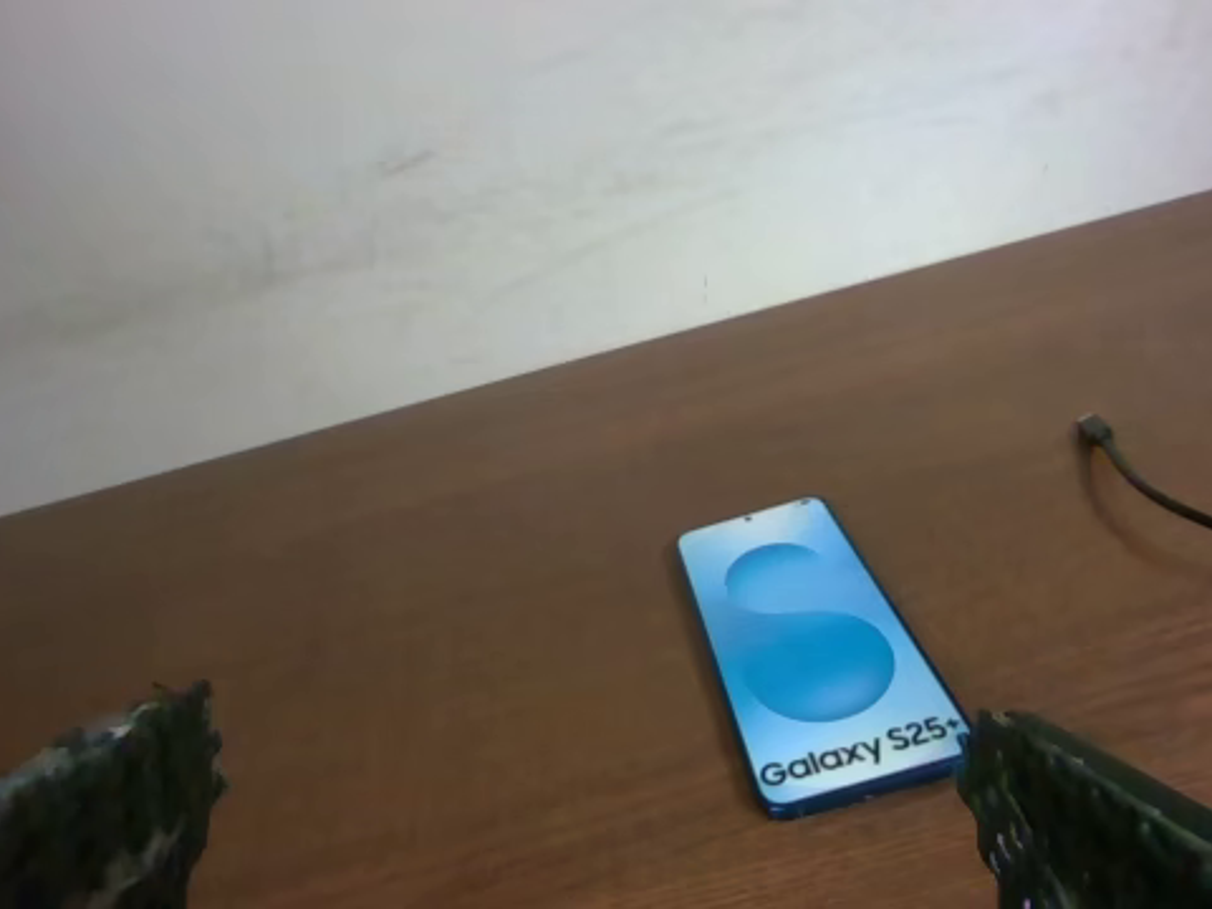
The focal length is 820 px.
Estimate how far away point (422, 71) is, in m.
0.529
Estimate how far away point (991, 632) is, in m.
0.319
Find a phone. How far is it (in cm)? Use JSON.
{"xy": [849, 720], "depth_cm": 29.3}
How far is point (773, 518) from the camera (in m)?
0.402
